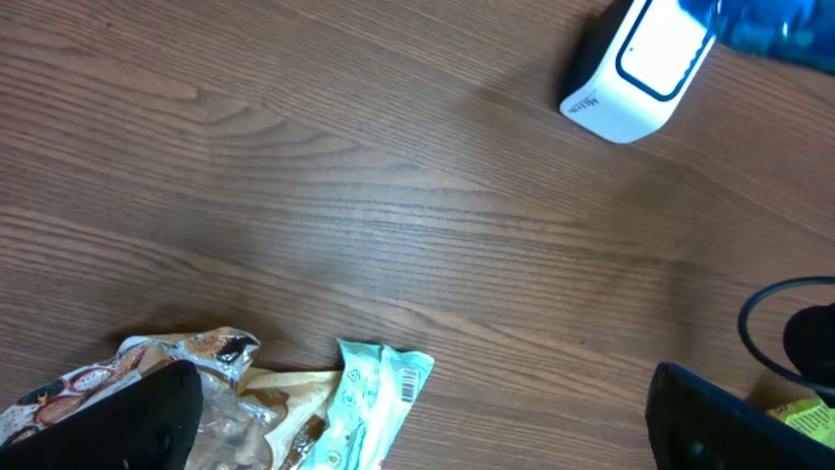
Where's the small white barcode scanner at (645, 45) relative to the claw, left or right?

right

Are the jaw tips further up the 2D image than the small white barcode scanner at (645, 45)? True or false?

false

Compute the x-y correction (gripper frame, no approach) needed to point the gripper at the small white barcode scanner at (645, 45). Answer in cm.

19.5 cm to the right, 6.1 cm up

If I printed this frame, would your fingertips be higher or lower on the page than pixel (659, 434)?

higher

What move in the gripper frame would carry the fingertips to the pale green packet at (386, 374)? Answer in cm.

2.6 cm to the left, 16.7 cm down, 17.6 cm forward

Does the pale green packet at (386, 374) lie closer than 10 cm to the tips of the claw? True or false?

false

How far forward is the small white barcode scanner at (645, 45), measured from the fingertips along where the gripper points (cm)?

33.0 cm

